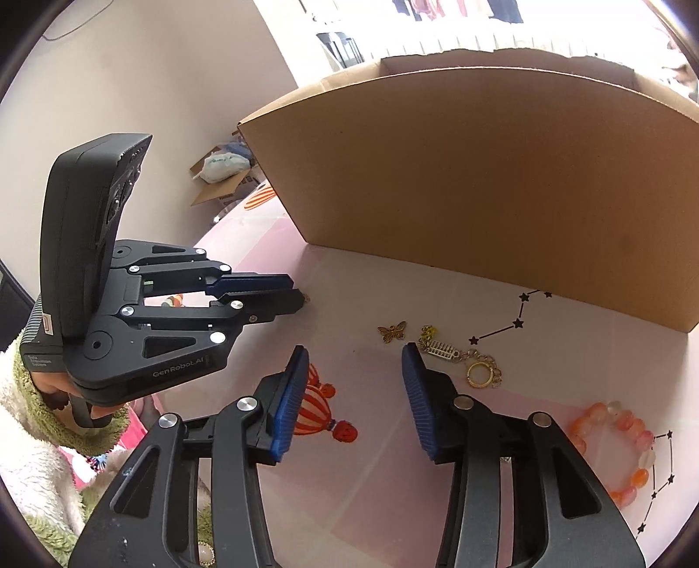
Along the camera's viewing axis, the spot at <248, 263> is 0.25 m out.
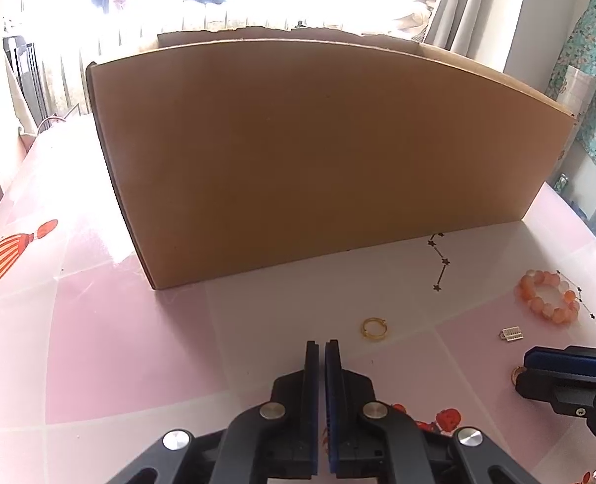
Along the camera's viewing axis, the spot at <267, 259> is 0.15 m out.
